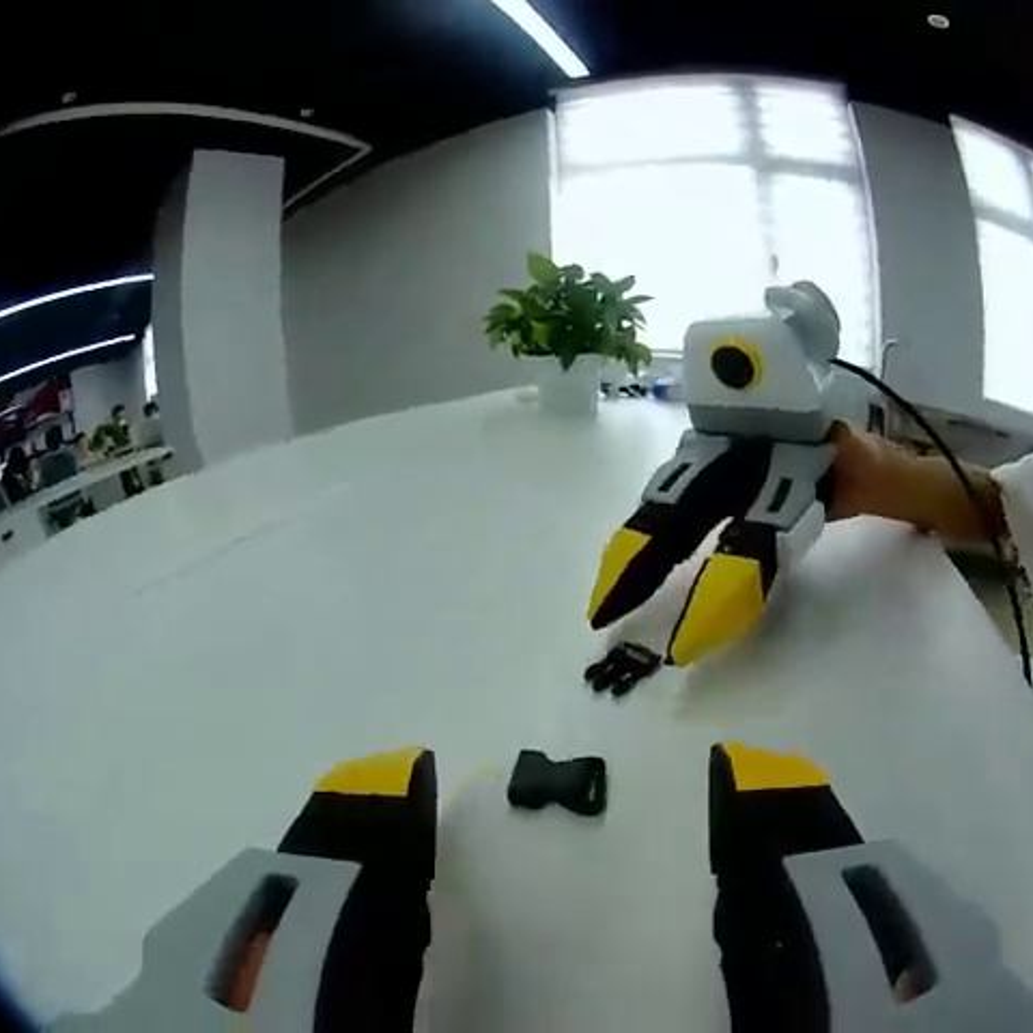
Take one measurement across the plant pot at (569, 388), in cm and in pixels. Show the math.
Physical span ≈ 13.2 cm
Edge pixels: (536, 386), (597, 386)
Apparent span = 597 - 536 = 61 px
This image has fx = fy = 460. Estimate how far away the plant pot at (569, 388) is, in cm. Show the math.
Distance from the camera = focal length · physical span / apparent span = 460 · 13.2 / 61 = 99.5 cm
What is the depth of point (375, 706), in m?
0.17
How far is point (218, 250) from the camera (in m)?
1.76
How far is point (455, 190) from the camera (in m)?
2.23
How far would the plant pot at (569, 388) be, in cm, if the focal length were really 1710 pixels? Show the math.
Distance from the camera = focal length · physical span / apparent span = 1710 · 13.2 / 61 = 370.0 cm
